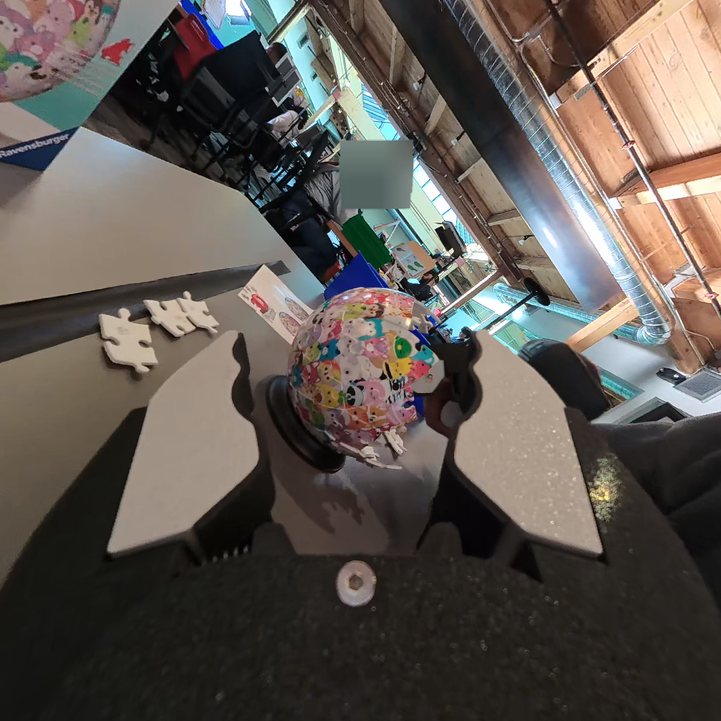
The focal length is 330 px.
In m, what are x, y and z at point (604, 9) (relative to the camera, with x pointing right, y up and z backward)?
(2.015, 2.902, -2.670)

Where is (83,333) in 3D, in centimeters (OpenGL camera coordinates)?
(-13.0, 1.3, -15.5)

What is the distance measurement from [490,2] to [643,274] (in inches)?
124.79

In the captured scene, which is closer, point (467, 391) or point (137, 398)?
point (467, 391)

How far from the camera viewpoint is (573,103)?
335.0 cm

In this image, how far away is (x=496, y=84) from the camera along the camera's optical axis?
3141mm

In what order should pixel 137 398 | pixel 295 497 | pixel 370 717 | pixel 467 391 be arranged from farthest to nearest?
pixel 295 497, pixel 137 398, pixel 467 391, pixel 370 717

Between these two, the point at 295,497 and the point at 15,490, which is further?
the point at 295,497

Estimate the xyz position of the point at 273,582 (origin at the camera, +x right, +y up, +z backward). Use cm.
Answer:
(-1.3, -3.3, -5.0)

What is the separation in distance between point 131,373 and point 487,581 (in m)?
0.176

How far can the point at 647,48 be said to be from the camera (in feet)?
8.567

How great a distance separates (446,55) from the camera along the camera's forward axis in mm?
3438

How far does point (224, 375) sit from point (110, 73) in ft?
0.686

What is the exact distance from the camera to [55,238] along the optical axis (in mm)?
178

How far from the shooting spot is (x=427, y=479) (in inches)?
16.94

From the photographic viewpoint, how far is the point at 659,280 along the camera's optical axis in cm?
392.0

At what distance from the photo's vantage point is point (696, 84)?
251.5cm

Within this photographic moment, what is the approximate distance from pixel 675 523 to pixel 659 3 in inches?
131.81

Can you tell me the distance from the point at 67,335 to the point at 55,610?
5.48 inches

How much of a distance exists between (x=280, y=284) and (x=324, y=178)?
1.921 meters

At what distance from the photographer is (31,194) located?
0.183 m

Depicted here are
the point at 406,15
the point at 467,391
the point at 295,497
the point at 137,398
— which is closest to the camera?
the point at 467,391

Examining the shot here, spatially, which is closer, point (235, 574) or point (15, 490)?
point (235, 574)
